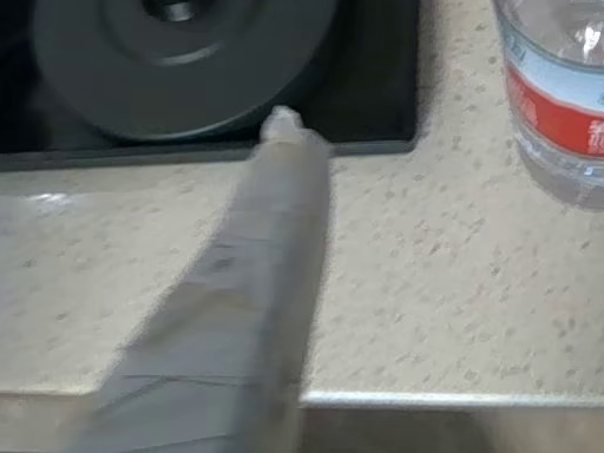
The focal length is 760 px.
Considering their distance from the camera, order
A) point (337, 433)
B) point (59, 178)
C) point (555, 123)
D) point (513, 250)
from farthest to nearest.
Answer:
1. point (337, 433)
2. point (59, 178)
3. point (513, 250)
4. point (555, 123)

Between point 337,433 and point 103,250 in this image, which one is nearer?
point 103,250

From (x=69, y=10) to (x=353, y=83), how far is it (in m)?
0.129

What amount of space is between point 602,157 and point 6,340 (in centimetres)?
24.9

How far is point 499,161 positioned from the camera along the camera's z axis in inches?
11.68

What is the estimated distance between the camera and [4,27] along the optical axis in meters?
0.384

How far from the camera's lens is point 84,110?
13.25 inches

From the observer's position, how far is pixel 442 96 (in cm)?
31.3

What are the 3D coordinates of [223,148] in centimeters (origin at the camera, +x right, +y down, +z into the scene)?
(-3.1, -3.3, 32.5)

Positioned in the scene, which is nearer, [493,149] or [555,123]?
[555,123]

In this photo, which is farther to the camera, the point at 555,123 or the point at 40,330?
the point at 40,330

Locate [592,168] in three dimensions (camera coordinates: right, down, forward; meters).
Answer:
(0.092, -0.019, 0.230)

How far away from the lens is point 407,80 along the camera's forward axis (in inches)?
12.28

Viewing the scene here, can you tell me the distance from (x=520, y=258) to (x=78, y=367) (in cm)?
17.9

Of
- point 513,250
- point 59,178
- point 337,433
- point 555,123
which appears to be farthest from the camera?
point 337,433

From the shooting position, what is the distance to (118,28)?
1.125 ft

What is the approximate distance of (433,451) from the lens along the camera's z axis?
111.0 centimetres

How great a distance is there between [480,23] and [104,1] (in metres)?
0.163

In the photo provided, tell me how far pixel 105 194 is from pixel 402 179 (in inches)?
5.03

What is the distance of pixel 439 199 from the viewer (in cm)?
29.9

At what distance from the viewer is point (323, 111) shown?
322 millimetres

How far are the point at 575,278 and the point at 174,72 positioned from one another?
0.600 feet

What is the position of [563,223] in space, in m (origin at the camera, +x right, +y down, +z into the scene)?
(0.100, -0.001, 0.281)
